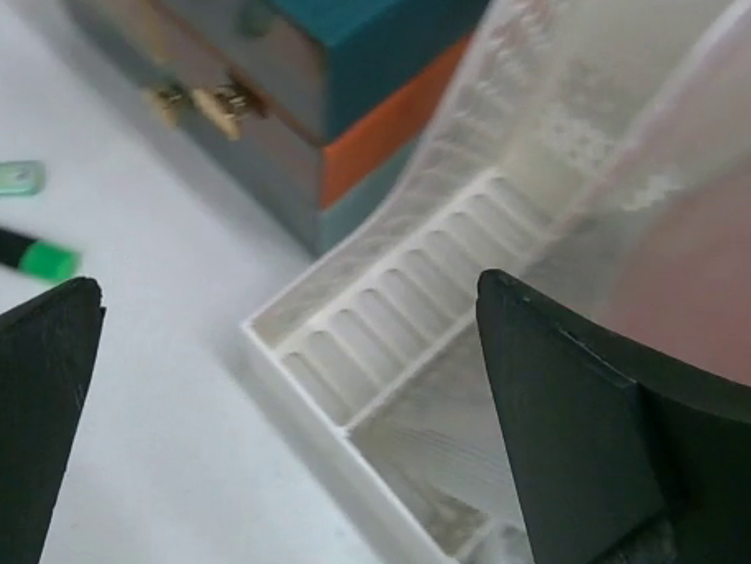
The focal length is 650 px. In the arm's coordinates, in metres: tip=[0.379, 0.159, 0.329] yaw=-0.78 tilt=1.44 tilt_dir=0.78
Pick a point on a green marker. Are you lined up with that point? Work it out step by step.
Green marker: pixel (46, 261)
Where the gripper would land if lowered vertically: (278, 497)
Gap right in the image ~ -0.169 m
Gap up in the image ~ 0.152 m
Image right, in the arm's axes = (cos(yaw), sin(yaw)) = (cos(-0.78), sin(-0.78)) = (0.711, -0.703)
Image up, in the arm's axes = (-sin(yaw), cos(yaw)) = (0.703, 0.711)
Move = gap right * image right + gap up * image up = -0.169 * (0.711, -0.703) + 0.152 * (0.703, 0.711) = (-0.013, 0.227) m
Goal = tip + move = (0.379, 0.159) + (-0.013, 0.227) = (0.366, 0.386) m
Length of the move = sqrt((-0.013)**2 + 0.227**2) = 0.227 m
Lined up (within 0.02 m)? 0.227 >= 0.02, so no
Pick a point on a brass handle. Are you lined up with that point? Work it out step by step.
Brass handle: pixel (226, 104)
Where the gripper would land if lowered vertically: (278, 497)
Gap right in the image ~ -0.036 m
Gap up in the image ~ 0.196 m
Image right, in the arm's axes = (cos(yaw), sin(yaw)) = (cos(-0.78), sin(-0.78)) = (0.711, -0.703)
Image up, in the arm's axes = (-sin(yaw), cos(yaw)) = (0.703, 0.711)
Move = gap right * image right + gap up * image up = -0.036 * (0.711, -0.703) + 0.196 * (0.703, 0.711) = (0.112, 0.165) m
Goal = tip + move = (0.379, 0.159) + (0.112, 0.165) = (0.491, 0.324) m
Length of the move = sqrt(0.112**2 + 0.165**2) = 0.199 m
Lined up (within 0.02 m)? 0.199 >= 0.02, so no
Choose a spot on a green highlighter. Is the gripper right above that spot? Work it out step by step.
Green highlighter: pixel (9, 178)
Where the gripper would land if lowered vertically: (278, 497)
Gap right in the image ~ -0.212 m
Gap up in the image ~ 0.221 m
Image right, in the arm's axes = (cos(yaw), sin(yaw)) = (cos(-0.78), sin(-0.78)) = (0.711, -0.703)
Image up, in the arm's axes = (-sin(yaw), cos(yaw)) = (0.703, 0.711)
Move = gap right * image right + gap up * image up = -0.212 * (0.711, -0.703) + 0.221 * (0.703, 0.711) = (0.005, 0.306) m
Goal = tip + move = (0.379, 0.159) + (0.005, 0.306) = (0.384, 0.465) m
Length of the move = sqrt(0.005**2 + 0.306**2) = 0.306 m
Lined up (within 0.02 m)? 0.306 >= 0.02, so no
